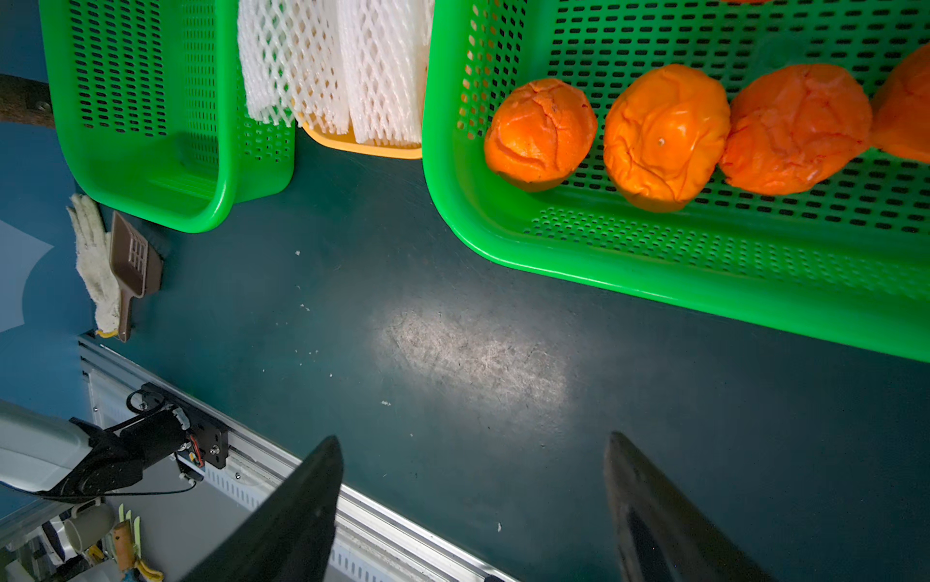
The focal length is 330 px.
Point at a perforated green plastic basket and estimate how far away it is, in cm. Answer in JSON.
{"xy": [815, 263], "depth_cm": 18.2}
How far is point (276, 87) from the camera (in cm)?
21.8
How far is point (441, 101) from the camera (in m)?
0.19
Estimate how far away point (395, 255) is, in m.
0.33
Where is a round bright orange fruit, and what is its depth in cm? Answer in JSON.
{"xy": [802, 112], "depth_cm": 16.0}
